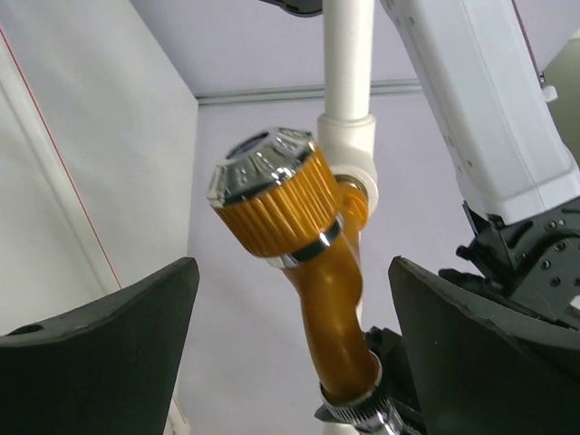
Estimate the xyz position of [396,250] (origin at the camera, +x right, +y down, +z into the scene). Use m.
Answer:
(0.243, 0.072, 0.843)

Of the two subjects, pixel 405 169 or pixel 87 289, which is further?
pixel 405 169

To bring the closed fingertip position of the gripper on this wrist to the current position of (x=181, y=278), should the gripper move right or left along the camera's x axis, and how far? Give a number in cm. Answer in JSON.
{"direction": "left", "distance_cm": 3.8}

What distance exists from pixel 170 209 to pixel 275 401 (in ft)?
1.659

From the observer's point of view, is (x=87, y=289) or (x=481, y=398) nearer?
(x=481, y=398)

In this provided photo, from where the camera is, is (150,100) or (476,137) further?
(150,100)

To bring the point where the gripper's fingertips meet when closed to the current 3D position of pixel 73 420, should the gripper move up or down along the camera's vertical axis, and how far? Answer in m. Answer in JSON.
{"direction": "down", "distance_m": 0.023}

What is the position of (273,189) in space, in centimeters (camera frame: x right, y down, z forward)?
(-0.6, -0.9, 10.4)

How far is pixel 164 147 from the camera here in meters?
0.809

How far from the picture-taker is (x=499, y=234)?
0.226 metres

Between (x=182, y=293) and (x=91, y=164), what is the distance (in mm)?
529

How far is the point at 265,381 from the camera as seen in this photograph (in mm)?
824

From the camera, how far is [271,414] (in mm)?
806

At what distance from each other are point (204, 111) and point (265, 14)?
14.12 inches

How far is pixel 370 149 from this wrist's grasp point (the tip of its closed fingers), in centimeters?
8.3

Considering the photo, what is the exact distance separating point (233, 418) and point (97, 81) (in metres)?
0.749

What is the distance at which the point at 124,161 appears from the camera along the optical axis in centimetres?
64.8

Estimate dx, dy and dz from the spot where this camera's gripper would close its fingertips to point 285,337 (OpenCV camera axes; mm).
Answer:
(-20, 262, 693)

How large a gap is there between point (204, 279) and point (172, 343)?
0.813 metres

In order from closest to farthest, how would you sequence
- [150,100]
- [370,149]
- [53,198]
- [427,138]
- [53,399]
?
[53,399], [370,149], [53,198], [150,100], [427,138]

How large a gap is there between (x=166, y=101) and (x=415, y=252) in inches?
27.04

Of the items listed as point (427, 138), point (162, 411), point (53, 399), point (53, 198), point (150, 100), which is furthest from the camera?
point (427, 138)

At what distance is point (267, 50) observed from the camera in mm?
850

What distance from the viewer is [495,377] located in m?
0.068

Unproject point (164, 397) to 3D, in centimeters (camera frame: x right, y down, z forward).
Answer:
(-4.0, 5.5, 10.9)

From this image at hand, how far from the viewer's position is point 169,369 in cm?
11.3

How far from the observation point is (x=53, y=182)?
474 mm
